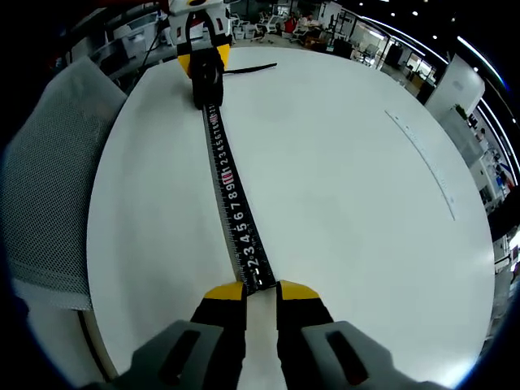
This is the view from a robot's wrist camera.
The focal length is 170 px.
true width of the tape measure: 0.026 m
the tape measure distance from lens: 0.129 m
